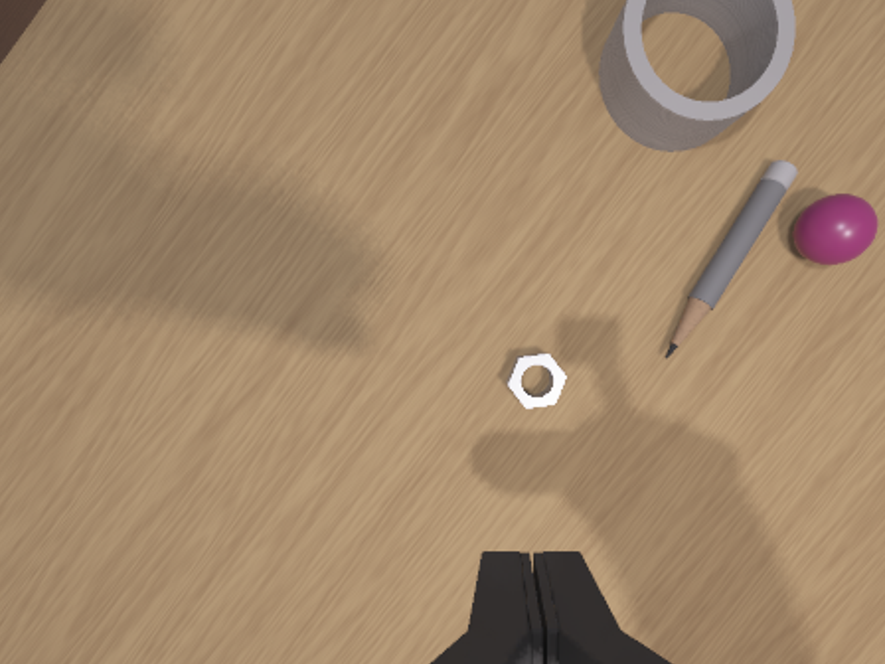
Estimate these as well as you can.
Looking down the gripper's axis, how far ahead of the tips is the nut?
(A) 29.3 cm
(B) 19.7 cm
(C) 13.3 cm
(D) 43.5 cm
(B)
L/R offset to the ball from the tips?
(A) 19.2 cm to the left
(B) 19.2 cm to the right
(B)
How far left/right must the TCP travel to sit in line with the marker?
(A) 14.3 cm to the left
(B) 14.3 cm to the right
(B)
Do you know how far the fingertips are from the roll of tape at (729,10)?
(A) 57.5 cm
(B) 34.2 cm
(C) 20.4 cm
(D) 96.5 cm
(B)
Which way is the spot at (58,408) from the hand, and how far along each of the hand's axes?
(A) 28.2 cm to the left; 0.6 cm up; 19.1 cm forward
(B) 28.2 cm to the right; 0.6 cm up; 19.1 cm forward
(A)
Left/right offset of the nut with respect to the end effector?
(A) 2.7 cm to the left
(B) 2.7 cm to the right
(B)
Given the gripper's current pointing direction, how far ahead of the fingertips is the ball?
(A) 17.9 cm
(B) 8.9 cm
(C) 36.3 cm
(A)
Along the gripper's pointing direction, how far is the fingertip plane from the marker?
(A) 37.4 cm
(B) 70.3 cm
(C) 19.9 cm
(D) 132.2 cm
(C)
